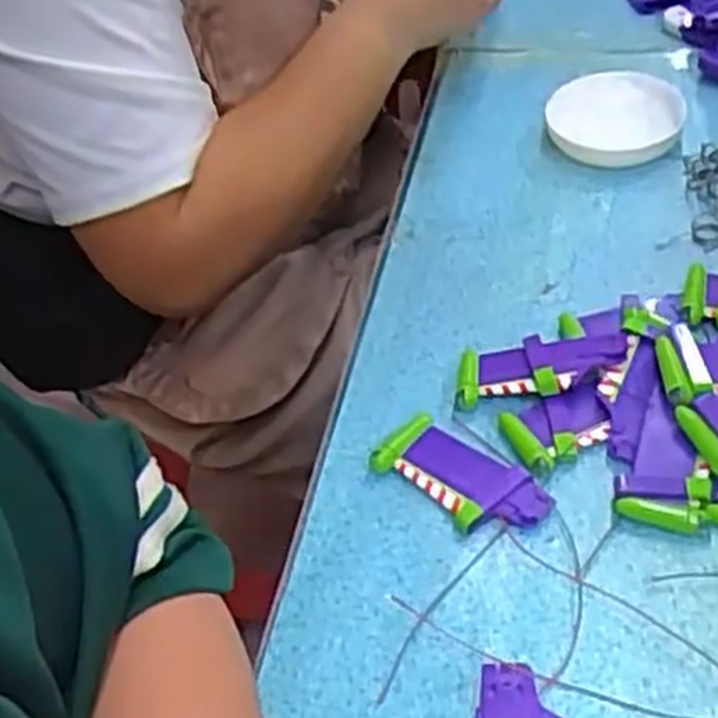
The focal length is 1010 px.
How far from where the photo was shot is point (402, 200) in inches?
26.21

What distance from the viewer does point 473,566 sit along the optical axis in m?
0.465

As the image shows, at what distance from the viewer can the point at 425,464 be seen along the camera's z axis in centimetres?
50.7

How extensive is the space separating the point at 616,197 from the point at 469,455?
230mm

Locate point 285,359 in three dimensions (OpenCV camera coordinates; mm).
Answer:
(-57, 0, 803)

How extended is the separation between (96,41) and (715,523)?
0.443 meters

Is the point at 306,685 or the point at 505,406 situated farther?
the point at 505,406

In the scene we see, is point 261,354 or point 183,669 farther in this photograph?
point 261,354

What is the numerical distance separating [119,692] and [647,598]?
226 millimetres

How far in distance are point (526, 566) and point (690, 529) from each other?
79 mm

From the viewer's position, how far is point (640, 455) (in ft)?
1.586

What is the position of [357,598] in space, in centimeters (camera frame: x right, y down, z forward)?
(0.0, 11.0, 46.6)

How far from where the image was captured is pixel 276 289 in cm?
82.4

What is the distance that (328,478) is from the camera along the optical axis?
1.698 ft

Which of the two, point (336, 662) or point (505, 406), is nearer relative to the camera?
point (336, 662)

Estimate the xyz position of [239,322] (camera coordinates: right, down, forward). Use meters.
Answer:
(-0.096, -0.029, 0.833)

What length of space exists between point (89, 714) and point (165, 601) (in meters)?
0.049

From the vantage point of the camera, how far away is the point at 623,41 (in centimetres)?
77.9

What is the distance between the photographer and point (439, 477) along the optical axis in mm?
497

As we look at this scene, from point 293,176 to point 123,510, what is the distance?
0.945 feet

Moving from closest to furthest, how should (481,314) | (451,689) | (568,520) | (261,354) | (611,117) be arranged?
(451,689)
(568,520)
(481,314)
(611,117)
(261,354)

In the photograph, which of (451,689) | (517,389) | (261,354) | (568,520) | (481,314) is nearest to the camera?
(451,689)

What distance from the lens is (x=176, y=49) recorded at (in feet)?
2.125
